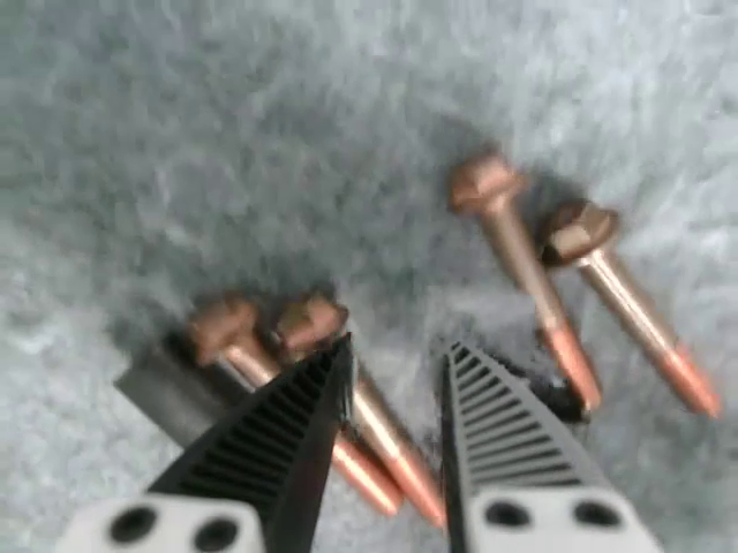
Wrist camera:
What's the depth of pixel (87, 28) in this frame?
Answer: 12.1 cm
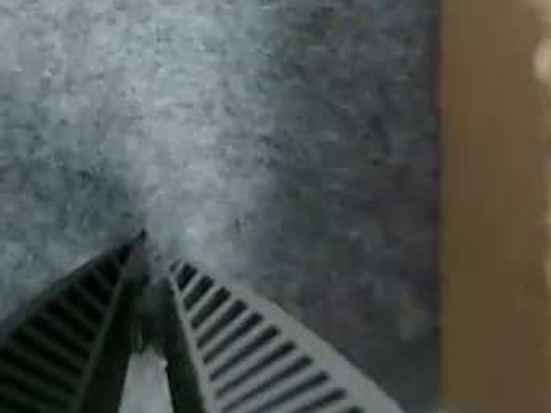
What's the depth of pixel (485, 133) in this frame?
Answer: 11.6 cm
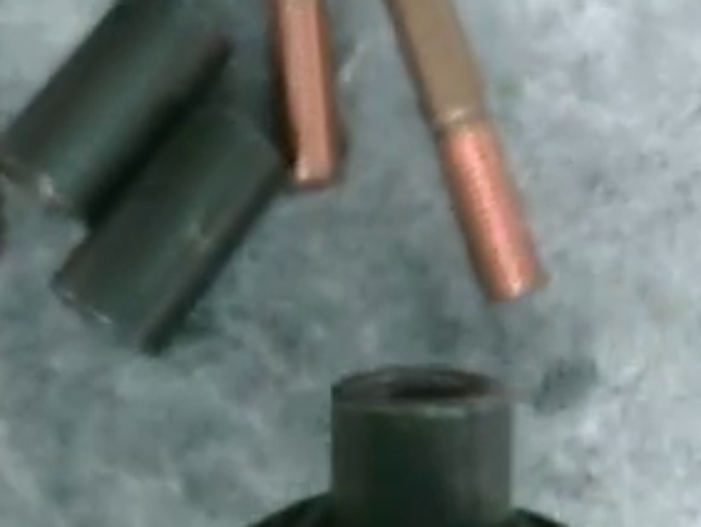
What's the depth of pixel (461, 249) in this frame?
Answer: 17.5 cm
